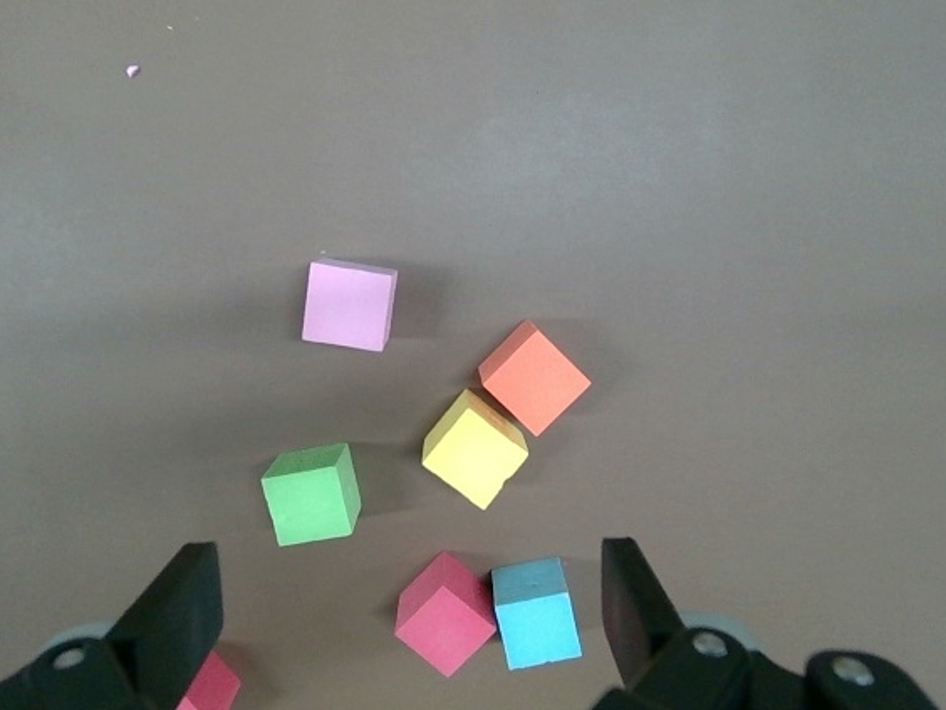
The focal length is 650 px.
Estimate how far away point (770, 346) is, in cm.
55.1
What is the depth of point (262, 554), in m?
0.577
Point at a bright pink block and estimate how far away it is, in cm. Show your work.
Location: (445, 620)
Opposite edges: (412, 648), (481, 579)
Span in the image = √((481 - 412)² + (648 - 579)²) = 98 px
True span ≈ 8.1 cm
Depth = focal length × true span / span in the image = 650 × 8.1 / 98 = 53.7 cm
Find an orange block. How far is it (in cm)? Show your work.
Location: (527, 375)
Opposite edges: (499, 346), (563, 410)
Span in the image = √((563 - 499)² + (410 - 346)²) = 91 px
True span ≈ 7.2 cm
Depth = focal length × true span / span in the image = 650 × 7.2 / 91 = 51.4 cm
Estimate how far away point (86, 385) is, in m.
0.553
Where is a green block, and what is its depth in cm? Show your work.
Location: (311, 484)
Opposite edges: (267, 503), (358, 486)
Span in the image = √((358 - 267)² + (503 - 486)²) = 93 px
True span ≈ 7.4 cm
Depth = focal length × true span / span in the image = 650 × 7.4 / 93 = 51.7 cm
